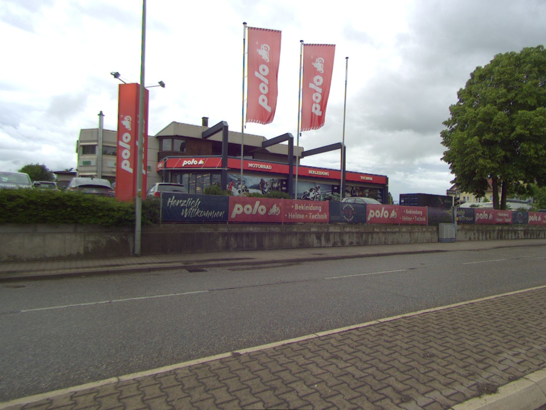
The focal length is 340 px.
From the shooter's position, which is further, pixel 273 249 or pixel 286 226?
pixel 286 226

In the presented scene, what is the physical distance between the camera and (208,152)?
35892 millimetres

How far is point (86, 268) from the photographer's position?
27.6 feet

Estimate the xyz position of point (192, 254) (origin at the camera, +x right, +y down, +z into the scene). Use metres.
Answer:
(-2.73, 1.62, 11.44)

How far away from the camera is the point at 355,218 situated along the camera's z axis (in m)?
16.5

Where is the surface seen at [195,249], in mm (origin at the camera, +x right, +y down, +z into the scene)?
(-2802, 1541, 12133)

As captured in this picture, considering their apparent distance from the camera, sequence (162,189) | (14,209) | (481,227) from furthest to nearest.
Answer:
(481,227), (162,189), (14,209)

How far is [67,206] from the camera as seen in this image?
9984mm

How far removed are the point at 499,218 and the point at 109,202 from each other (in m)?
25.2

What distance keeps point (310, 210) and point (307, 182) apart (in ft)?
69.2

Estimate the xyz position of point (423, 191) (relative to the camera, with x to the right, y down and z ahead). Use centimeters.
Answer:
(1585, -133, 3539)

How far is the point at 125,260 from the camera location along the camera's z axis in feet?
32.4

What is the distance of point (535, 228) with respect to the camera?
26.7 meters

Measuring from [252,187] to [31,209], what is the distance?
23248 mm

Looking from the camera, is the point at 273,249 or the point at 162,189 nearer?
the point at 273,249

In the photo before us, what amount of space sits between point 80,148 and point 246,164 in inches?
635

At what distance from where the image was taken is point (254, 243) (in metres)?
13.4

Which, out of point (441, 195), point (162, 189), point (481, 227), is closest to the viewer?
point (162, 189)

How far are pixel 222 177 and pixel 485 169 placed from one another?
972 inches

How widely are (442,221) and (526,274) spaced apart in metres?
11.6

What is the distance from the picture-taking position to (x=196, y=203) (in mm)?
12343

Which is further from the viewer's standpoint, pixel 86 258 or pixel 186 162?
pixel 186 162

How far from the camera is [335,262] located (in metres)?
10.6
